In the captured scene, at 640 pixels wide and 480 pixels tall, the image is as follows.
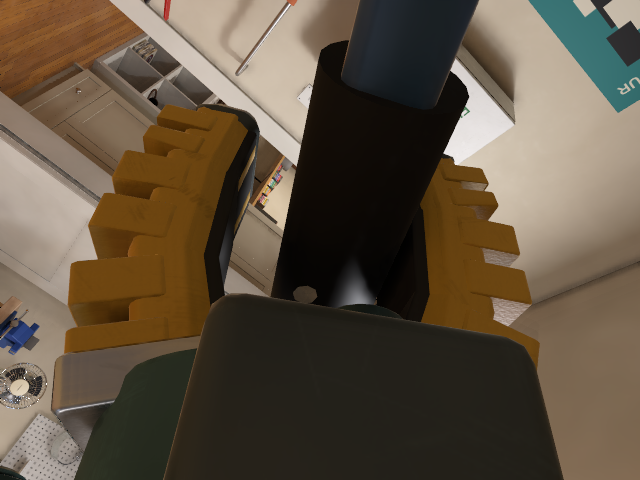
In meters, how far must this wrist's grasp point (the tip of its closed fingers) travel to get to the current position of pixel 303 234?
0.028

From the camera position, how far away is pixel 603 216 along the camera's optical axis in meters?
1.545

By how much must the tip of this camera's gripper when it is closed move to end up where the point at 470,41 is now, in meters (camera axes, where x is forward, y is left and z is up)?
(1.179, -0.433, 0.558)

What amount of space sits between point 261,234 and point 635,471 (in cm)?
266.5

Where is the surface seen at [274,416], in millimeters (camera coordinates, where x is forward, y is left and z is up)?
(34, 3, -13)

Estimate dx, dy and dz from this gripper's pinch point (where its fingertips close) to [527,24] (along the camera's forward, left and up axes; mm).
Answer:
(1115, -568, 577)

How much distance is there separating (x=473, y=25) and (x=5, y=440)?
2861 millimetres

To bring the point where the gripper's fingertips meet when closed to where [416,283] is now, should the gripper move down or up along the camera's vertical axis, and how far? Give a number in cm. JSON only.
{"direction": "down", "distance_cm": 2.2}

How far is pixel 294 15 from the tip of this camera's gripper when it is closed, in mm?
1432

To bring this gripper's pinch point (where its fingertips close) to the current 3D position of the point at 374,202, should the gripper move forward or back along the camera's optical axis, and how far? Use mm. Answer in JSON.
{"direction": "back", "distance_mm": 39}

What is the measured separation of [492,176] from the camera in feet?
5.114

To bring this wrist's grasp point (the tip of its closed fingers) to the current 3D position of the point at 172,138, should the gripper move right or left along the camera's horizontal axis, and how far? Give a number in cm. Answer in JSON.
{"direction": "left", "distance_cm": 3.4}

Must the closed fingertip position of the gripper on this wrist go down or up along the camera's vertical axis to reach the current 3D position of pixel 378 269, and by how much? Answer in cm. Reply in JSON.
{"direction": "down", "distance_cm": 2.0}

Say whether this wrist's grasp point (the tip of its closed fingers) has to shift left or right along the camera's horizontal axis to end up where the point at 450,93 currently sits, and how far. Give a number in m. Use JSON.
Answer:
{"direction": "right", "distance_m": 0.025}

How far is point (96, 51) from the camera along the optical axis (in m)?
3.288

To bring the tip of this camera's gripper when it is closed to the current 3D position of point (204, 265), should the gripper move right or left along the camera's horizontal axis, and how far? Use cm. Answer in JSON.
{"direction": "left", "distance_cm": 2.2}

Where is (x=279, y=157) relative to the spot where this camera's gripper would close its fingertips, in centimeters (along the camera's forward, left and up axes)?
(471.3, 43.0, 86.5)

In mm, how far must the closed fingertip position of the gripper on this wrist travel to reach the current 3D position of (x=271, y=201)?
4494

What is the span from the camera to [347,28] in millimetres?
1375

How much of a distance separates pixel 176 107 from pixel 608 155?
161.2 cm
